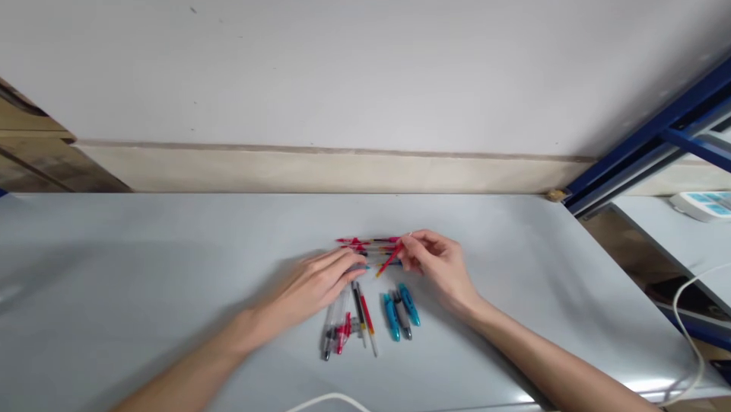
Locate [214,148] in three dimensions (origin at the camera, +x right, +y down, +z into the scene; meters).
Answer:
(-0.260, -0.136, 0.427)

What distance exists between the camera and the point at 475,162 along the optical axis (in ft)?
1.42

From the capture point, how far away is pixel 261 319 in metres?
0.30

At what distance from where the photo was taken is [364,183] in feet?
1.57

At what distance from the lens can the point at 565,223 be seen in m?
0.46

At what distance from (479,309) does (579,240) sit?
319 millimetres

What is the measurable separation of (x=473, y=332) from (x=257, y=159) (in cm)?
46.6

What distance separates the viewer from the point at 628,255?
3.169 feet

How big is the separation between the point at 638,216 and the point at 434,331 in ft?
1.85

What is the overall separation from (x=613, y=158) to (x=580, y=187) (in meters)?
0.09

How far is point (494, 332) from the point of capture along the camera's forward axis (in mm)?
287

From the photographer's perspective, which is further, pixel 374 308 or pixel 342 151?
pixel 342 151

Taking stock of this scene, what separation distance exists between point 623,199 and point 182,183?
930 millimetres

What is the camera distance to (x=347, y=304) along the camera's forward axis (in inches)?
14.18

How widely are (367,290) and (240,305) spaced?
0.16 metres

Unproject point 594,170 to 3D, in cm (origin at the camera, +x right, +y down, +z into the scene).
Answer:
(44.0, -8.9, 41.8)

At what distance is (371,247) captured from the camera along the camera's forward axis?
16.25 inches

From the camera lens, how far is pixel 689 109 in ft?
0.92

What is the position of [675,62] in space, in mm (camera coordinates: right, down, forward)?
(410, -249, 253)
